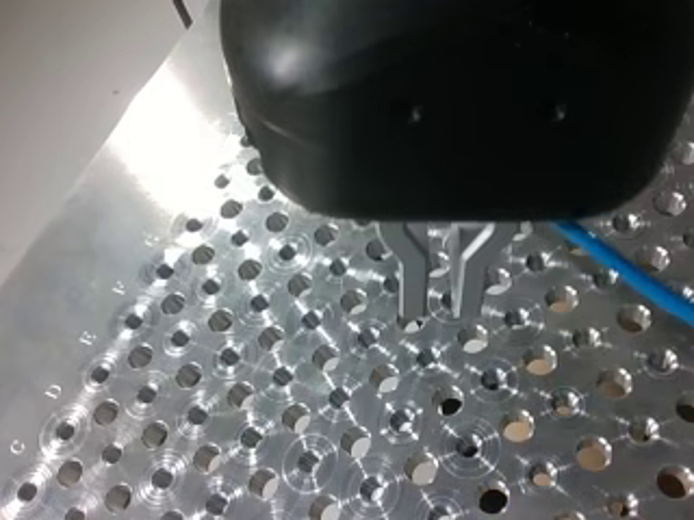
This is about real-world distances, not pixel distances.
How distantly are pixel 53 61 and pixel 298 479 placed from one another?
5.131 ft

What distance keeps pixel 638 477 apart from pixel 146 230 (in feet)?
0.597

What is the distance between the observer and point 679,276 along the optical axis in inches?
7.17

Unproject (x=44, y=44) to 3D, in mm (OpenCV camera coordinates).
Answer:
(-685, -489, 1567)

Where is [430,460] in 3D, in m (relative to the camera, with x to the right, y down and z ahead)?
(0.023, 0.054, 0.176)

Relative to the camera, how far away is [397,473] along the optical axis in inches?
6.95

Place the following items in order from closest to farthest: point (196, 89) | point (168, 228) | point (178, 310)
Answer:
point (178, 310), point (168, 228), point (196, 89)

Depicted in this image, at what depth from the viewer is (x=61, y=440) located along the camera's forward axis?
0.211 metres

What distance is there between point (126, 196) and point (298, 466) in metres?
0.131

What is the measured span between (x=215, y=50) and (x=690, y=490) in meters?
0.242

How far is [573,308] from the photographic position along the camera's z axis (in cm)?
18.6

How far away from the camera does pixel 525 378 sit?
18.0 cm

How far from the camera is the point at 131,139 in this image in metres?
0.274

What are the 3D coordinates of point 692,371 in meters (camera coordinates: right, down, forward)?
(0.091, 0.029, 0.168)

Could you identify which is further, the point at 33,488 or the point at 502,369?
the point at 33,488

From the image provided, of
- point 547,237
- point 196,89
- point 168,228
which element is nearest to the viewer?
point 547,237

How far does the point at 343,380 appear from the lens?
0.639ft

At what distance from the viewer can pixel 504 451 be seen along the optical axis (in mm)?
172

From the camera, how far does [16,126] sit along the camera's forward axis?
1.441 meters

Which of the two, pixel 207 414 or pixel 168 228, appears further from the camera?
pixel 168 228

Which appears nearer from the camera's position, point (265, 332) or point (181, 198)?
point (265, 332)

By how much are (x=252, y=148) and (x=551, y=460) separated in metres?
0.155

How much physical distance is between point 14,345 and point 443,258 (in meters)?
0.152
